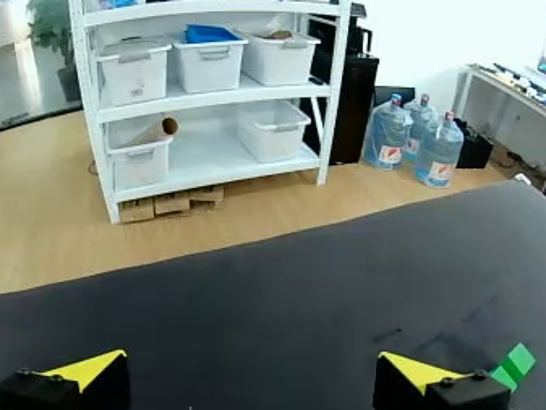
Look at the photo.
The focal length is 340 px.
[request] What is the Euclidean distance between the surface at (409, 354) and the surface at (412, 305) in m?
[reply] Approx. 0.07 meters.
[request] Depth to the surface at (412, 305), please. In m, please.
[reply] Approx. 0.38 meters.
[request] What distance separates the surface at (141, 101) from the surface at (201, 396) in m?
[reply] Approx. 1.28 meters.
